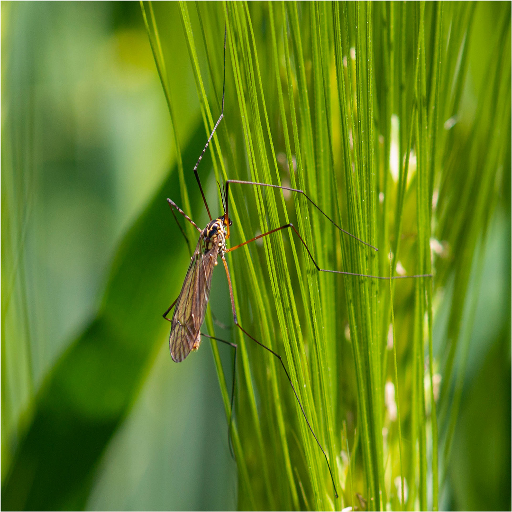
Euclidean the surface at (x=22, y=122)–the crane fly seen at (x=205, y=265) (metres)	0.029
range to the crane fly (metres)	0.048
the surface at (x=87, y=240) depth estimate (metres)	0.053
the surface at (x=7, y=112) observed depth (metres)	0.054
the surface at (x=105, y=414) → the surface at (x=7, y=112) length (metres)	0.038
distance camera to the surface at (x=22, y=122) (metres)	0.053
